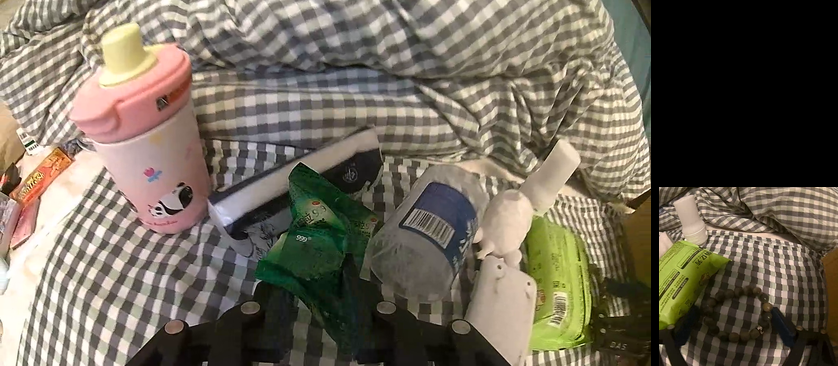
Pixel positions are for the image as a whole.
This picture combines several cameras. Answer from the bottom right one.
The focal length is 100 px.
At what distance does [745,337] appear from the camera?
90mm

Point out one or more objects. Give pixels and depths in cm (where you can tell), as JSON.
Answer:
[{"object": "white bottle", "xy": [691, 222], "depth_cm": 11.3}, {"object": "bunched checked duvet", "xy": [782, 206], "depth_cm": 12.2}, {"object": "wipes pack", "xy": [679, 285], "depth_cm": 8.1}, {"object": "dark bead bracelet", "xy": [738, 313]}]

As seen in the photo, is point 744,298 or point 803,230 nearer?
point 744,298

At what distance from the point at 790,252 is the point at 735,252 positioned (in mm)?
101

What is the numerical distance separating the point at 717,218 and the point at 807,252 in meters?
0.197

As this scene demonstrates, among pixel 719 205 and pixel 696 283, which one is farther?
pixel 719 205

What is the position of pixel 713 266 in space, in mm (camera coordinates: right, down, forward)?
(-42, -13, 111)

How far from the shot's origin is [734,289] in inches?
4.75

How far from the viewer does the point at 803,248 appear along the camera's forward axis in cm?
16.6

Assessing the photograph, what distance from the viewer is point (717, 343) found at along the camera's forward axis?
0.083 metres

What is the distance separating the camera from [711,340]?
83mm

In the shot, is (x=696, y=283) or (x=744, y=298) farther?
(x=744, y=298)

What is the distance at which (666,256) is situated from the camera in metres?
0.096

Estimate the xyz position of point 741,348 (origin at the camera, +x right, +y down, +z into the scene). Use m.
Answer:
(-0.005, 0.079, 0.085)

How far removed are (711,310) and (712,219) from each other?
0.605 feet

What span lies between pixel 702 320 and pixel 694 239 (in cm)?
12.6

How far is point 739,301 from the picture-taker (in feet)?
0.377

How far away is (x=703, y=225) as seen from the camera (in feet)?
0.435
